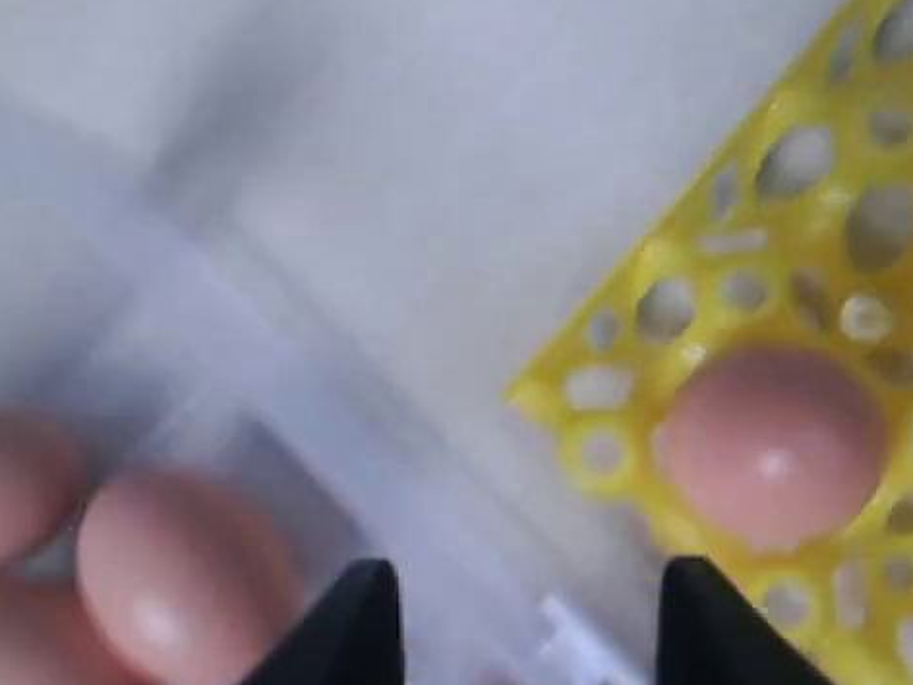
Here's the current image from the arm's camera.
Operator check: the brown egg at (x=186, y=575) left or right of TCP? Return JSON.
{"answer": "left"}
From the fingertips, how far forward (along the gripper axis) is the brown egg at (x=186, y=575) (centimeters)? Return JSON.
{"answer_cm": 8}
